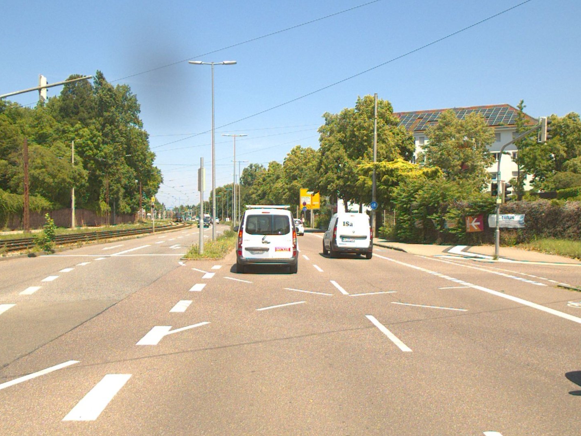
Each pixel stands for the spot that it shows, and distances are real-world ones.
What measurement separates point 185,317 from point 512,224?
2838 cm

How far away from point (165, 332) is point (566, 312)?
6.88m

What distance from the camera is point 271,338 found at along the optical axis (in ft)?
27.3

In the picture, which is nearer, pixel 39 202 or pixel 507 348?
pixel 507 348

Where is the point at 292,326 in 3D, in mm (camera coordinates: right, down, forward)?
(27, 1473, 9351)

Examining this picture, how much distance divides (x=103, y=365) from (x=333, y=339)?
295 cm

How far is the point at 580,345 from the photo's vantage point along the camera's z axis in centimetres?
825

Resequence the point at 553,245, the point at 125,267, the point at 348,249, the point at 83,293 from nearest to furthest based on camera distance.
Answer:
the point at 83,293, the point at 125,267, the point at 348,249, the point at 553,245

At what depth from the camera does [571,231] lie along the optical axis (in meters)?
32.6

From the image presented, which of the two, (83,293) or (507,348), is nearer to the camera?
(507,348)

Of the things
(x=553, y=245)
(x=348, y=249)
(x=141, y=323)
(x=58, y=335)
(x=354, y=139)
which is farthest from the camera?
(x=354, y=139)

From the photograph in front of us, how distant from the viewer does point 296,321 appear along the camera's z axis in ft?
32.0

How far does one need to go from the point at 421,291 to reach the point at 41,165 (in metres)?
65.2

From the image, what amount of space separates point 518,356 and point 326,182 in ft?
234

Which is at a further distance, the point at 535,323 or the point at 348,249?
the point at 348,249

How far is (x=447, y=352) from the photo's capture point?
7.54 meters

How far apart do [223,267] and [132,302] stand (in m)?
8.68

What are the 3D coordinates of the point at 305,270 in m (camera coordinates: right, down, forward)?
(0.43, 1.48, 19.47)

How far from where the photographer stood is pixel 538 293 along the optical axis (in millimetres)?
14212

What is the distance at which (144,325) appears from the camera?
9334mm

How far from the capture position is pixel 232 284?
15.2 metres

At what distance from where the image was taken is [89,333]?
28.4ft

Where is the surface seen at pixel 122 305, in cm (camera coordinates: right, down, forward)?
(-295, 147, 1156)
